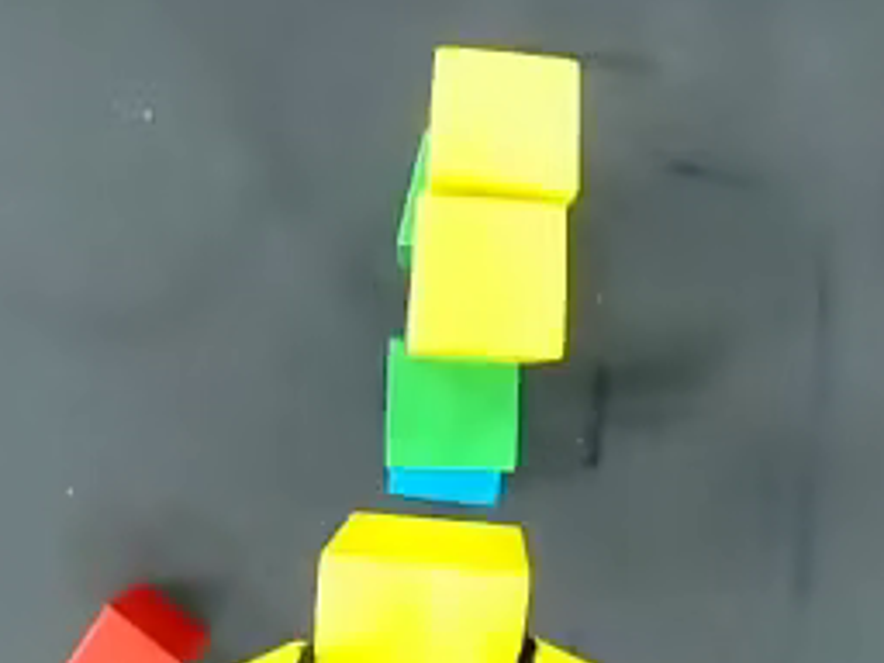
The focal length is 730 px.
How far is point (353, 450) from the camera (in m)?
0.224
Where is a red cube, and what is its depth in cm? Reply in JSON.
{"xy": [136, 644], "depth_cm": 18.9}
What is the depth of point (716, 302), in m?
0.230
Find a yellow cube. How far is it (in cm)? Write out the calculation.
Position in the image: (492, 264)
Edges: (484, 356), (492, 198)
Span in the image = sqrt((492 - 484)**2 + (356 - 198)**2) = 158 px
Actual span ~ 3.1 cm
Distance = focal length * actual span / span in the image = 730 * 3.1 / 158 = 14.3 cm
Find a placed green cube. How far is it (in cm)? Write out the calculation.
Position in the image: (454, 409)
Edges: (389, 403), (517, 407)
Span in the image = sqrt((517 - 389)**2 + (407 - 403)**2) = 128 px
Actual span ~ 2.9 cm
Distance = focal length * actual span / span in the image = 730 * 2.9 / 128 = 16.5 cm
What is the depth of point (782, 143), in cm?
23.2
